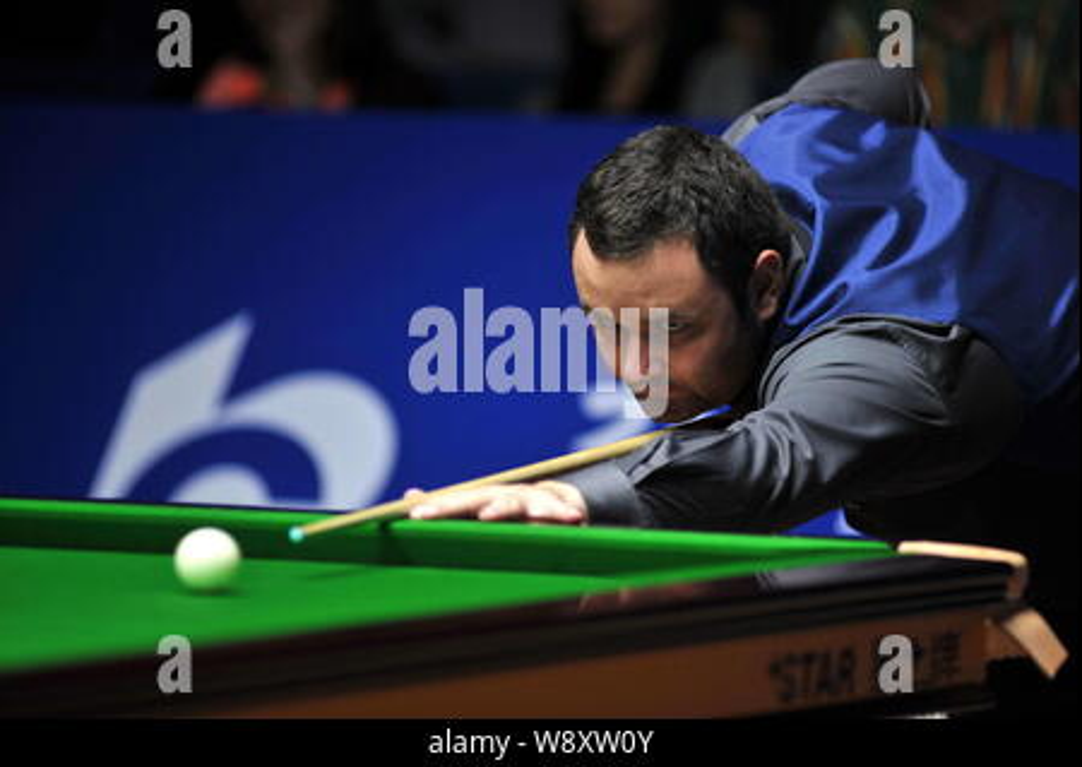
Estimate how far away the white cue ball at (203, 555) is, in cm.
435.5
